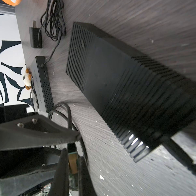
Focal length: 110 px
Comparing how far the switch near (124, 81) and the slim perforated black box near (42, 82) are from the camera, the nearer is the switch.
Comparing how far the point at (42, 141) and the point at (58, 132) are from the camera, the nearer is the point at (42, 141).
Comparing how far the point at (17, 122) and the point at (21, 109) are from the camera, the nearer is the point at (17, 122).
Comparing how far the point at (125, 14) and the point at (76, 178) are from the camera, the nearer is the point at (76, 178).
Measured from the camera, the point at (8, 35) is 561 mm away.
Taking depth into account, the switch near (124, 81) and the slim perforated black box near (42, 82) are 280 mm apart.
